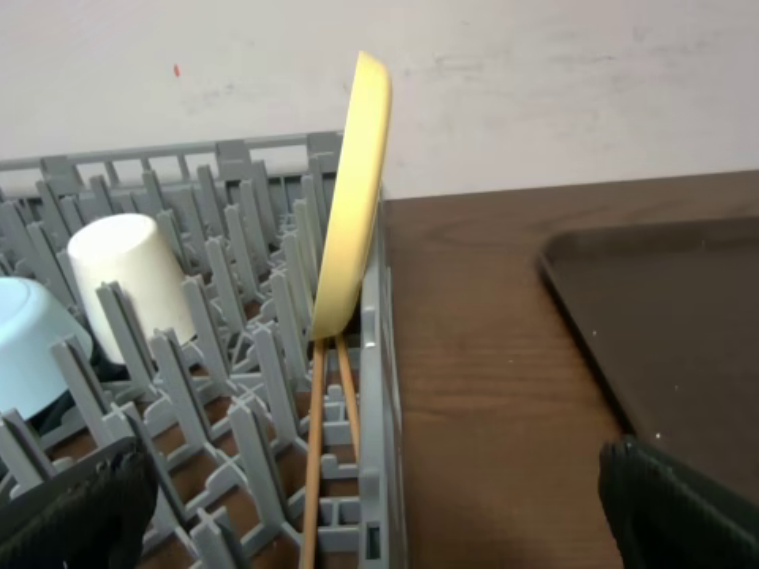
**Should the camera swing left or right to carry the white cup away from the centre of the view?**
right

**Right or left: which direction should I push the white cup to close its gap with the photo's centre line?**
right

